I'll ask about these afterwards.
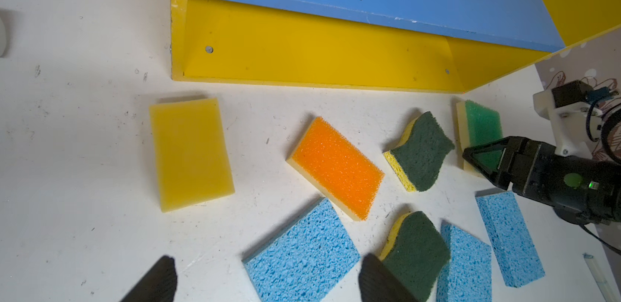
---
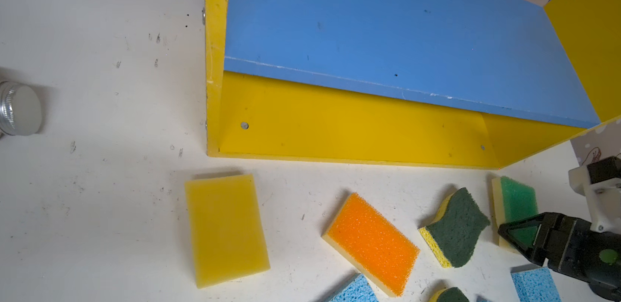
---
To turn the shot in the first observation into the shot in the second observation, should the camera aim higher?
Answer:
Yes
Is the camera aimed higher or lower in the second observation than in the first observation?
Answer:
Higher
